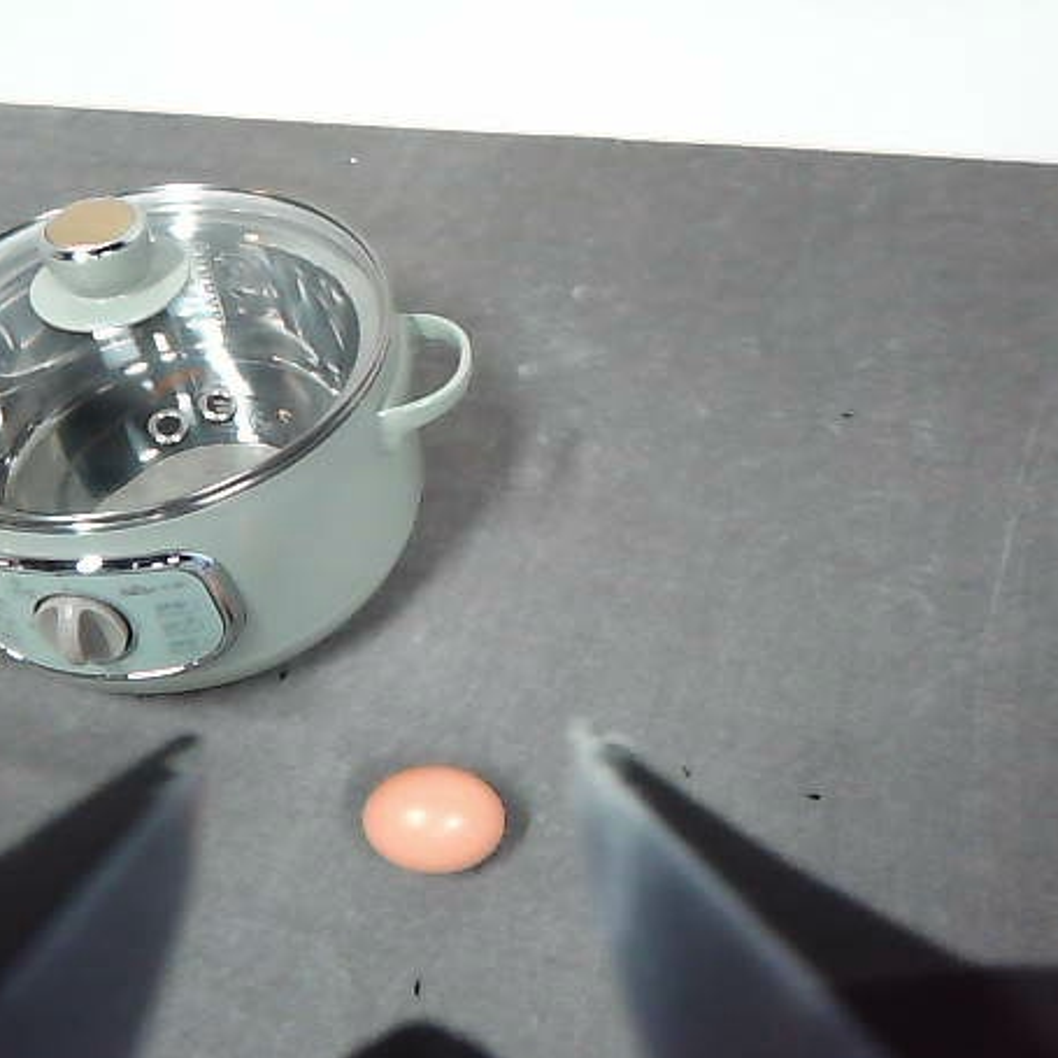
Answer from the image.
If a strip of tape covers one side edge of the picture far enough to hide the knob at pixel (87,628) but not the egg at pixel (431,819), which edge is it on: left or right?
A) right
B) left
B) left

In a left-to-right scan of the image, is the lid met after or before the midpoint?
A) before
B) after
A) before

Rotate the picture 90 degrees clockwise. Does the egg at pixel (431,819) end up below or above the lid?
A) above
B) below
B) below

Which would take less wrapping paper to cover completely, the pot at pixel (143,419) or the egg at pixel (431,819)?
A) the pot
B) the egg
B) the egg

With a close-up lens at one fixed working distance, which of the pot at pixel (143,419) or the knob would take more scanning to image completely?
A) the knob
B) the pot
B) the pot

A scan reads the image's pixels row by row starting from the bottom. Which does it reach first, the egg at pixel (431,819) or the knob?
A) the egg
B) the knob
A) the egg

